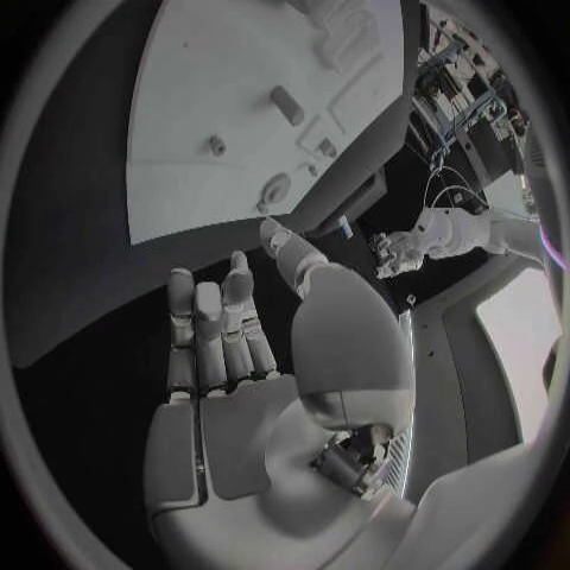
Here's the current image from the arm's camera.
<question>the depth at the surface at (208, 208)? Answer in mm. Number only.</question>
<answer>211</answer>
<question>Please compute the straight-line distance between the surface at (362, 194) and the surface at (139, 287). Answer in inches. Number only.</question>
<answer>46.9</answer>
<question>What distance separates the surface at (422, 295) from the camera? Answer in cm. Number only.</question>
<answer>224.8</answer>
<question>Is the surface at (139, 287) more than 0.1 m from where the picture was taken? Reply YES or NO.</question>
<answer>YES</answer>
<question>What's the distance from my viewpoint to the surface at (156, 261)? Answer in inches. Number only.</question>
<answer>8.8</answer>
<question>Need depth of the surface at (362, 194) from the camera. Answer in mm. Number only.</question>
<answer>934</answer>
